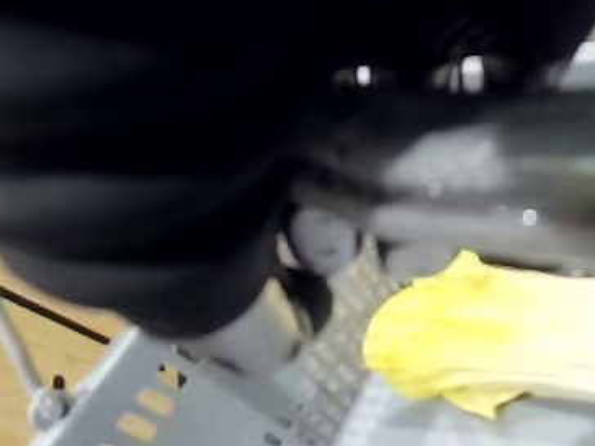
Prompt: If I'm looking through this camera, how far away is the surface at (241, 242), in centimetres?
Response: Roughly 7.1 cm from the viewpoint.

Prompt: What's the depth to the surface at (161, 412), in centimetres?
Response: I'd say 25.6 cm.

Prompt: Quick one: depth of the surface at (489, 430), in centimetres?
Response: The surface at (489, 430) sits about 29.2 cm away.

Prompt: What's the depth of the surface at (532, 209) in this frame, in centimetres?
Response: Approximately 6.5 cm.

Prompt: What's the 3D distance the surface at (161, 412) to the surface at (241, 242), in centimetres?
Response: They're about 21.9 cm apart.

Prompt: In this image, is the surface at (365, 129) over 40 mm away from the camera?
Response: Yes.

